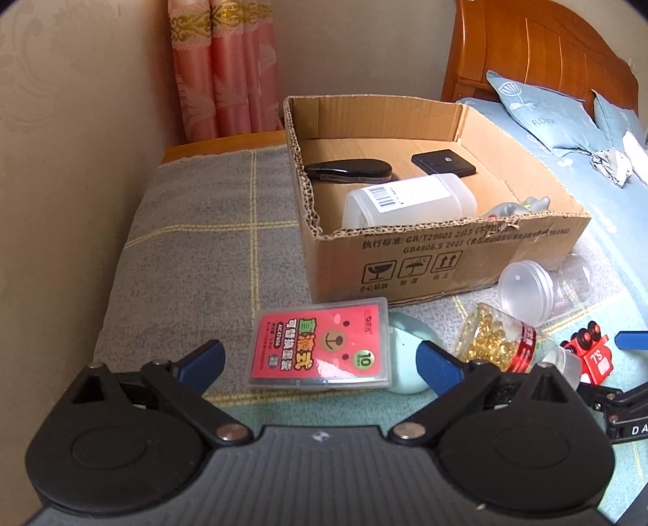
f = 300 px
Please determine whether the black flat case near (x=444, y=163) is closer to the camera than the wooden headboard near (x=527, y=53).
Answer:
Yes
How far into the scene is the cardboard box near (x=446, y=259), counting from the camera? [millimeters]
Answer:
Approximately 182 millimeters
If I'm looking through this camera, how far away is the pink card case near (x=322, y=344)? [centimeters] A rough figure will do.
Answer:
Approximately 17 centimeters
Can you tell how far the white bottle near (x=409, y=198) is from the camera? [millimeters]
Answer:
Approximately 174 millimeters
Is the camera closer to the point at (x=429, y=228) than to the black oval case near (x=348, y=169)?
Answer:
Yes
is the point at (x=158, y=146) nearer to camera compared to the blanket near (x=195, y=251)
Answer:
No
